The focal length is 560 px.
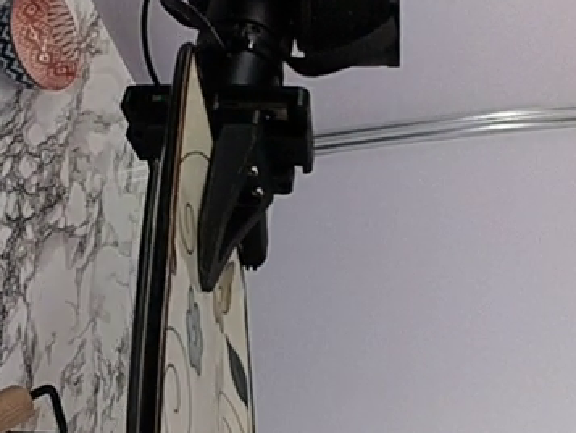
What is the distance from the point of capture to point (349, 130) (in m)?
0.98

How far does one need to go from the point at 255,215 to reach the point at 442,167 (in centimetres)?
65.1

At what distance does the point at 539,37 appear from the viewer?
794mm

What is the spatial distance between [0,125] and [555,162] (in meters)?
0.80

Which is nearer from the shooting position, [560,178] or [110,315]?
[110,315]

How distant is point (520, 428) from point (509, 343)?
0.12m

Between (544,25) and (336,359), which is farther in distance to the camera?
(544,25)

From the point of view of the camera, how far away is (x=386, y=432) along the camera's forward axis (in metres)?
0.63

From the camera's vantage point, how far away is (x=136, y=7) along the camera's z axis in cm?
77.7

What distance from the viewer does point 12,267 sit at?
0.50 m

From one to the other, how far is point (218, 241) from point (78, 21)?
53.3cm

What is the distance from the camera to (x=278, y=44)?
323 millimetres

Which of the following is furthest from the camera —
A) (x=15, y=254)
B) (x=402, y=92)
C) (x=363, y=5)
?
(x=402, y=92)

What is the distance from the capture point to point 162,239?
0.19 metres

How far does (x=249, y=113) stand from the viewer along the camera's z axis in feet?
0.91

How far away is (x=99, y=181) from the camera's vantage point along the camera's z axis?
2.242ft

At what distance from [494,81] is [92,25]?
2.072ft

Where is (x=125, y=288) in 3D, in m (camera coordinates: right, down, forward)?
(-0.216, 0.093, 0.711)

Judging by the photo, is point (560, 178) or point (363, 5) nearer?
point (363, 5)

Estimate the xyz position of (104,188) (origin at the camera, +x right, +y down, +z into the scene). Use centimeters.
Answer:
(-23.8, -3.9, 69.6)

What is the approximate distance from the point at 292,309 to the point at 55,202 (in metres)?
0.36

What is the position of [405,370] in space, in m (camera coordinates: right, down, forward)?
(0.151, 0.195, 0.681)

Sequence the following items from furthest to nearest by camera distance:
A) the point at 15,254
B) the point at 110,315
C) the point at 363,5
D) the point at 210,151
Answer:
the point at 110,315, the point at 15,254, the point at 363,5, the point at 210,151
